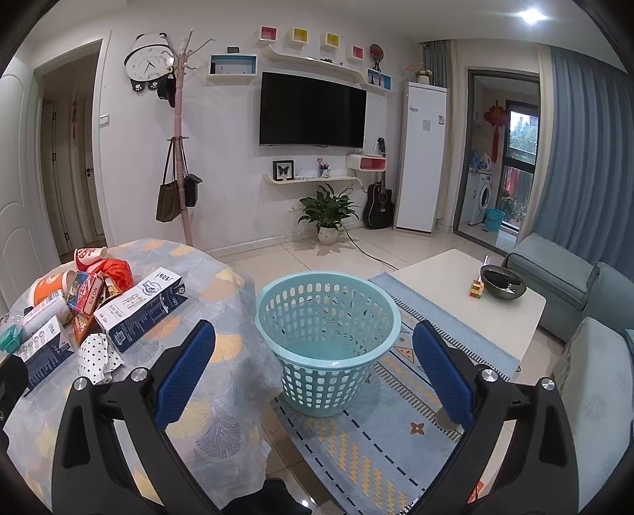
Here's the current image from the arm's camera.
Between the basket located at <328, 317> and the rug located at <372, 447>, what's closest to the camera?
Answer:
rug
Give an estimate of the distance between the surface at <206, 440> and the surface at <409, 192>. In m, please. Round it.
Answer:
2.76
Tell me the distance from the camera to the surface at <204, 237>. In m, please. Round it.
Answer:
1.86
